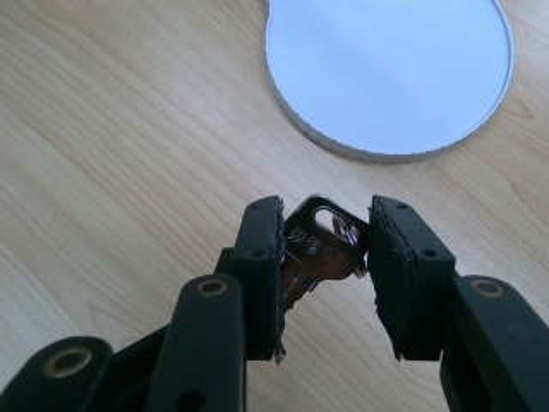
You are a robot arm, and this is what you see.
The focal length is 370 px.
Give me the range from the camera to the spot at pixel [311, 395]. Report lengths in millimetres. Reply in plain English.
I'd say 215mm.

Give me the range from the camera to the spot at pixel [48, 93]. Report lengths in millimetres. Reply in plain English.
I'd say 273mm.

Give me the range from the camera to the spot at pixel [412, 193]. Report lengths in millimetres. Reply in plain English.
I'd say 239mm.

